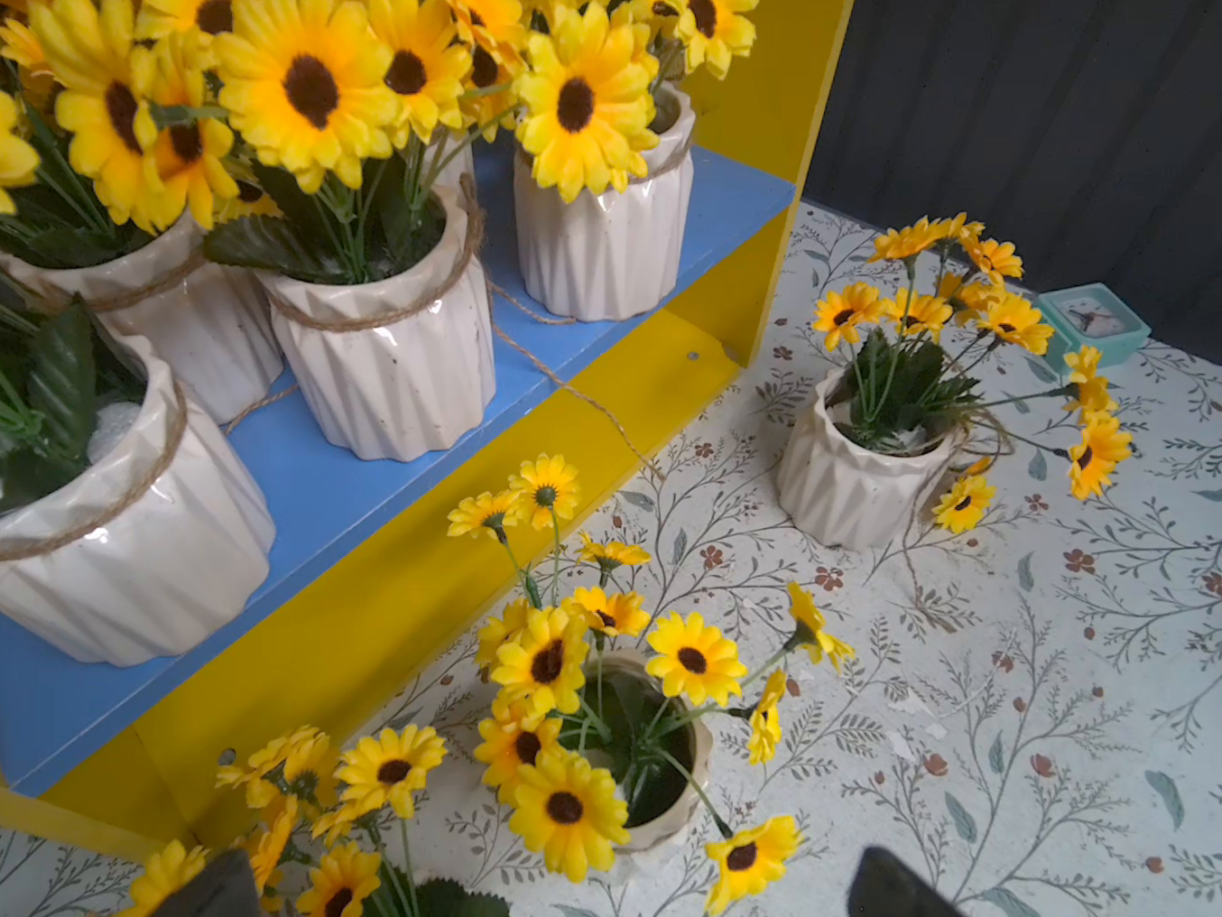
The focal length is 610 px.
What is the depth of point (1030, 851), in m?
0.308
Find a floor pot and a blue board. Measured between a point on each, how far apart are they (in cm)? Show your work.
Floor pot: at (601, 246), depth ≈ 29.0 cm
Blue board: at (54, 705), depth ≈ 22.0 cm
Gap in the image plane ≈ 27.7 cm
Depth gap = 29.0 - 22.0 = 7.0 cm
Total distance = √(gap in the image plane² + depth gap²) = √(27.7² + 7.0²) = 28.6 cm
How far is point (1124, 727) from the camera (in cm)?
33.9
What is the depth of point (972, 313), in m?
0.364
